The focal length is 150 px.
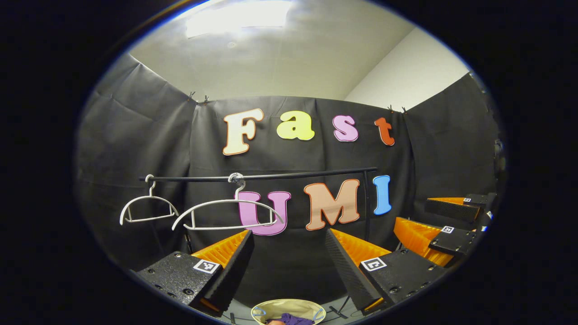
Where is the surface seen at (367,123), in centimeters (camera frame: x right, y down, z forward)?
(48.6, -28.7, 76.4)

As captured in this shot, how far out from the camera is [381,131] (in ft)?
2.395

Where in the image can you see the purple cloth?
(289, 320)

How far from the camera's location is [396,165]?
659 mm

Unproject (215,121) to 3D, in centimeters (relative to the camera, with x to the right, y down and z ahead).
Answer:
(-38.1, -25.8, 65.1)

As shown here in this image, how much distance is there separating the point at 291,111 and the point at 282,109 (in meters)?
0.049

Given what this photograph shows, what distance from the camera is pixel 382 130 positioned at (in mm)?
732

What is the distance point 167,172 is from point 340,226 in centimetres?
79.6

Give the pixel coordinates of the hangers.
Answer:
(226, 214)

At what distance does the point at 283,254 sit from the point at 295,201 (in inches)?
11.52

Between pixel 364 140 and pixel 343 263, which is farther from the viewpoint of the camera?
pixel 364 140

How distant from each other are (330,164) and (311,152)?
0.117m

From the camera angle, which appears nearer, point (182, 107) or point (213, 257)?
point (213, 257)

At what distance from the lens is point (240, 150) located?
2.056 ft

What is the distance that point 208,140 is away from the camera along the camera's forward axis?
61.7 cm

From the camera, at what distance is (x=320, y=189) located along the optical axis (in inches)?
24.98

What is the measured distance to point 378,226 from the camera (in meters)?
0.546

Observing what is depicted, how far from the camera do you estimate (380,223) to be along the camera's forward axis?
55.3 cm

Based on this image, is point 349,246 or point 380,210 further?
point 380,210
